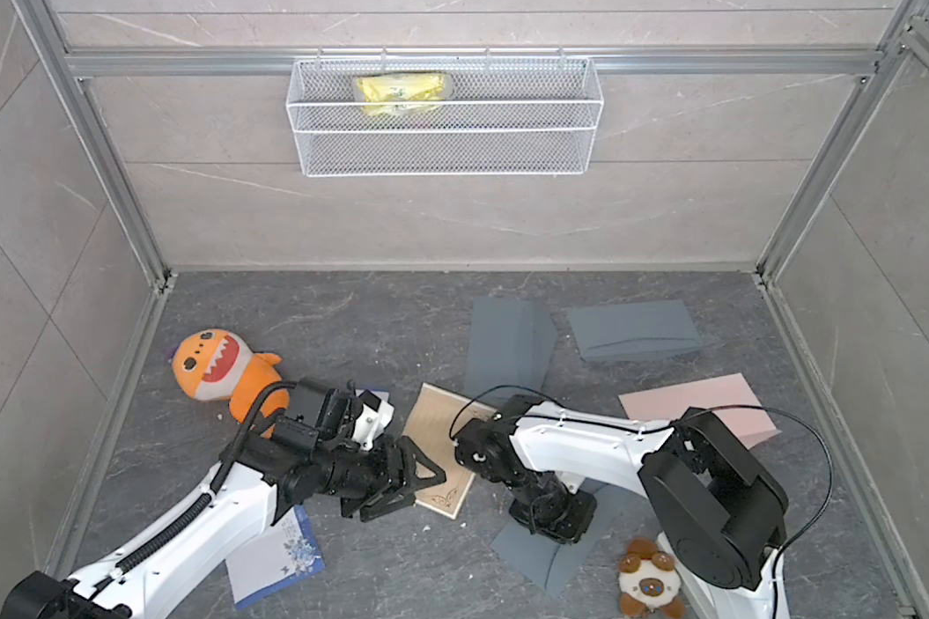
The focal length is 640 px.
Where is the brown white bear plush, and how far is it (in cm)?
(651, 581), 82.9 cm
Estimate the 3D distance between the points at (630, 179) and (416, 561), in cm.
72.1
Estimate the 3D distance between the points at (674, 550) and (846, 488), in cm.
57.0
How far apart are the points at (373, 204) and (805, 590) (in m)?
0.884
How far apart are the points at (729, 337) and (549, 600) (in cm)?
58.0
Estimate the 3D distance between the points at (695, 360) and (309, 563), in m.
0.709
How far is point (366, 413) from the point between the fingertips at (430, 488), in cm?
12.4
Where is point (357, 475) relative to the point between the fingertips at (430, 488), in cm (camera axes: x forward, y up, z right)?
-8.9, 3.6, -8.1
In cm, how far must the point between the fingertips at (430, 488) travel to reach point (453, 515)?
13.7
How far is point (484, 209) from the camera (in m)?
1.159
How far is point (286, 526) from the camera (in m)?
0.910
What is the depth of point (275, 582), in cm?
85.2
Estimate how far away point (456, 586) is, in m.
0.862
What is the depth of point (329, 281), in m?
1.228
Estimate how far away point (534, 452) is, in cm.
67.5
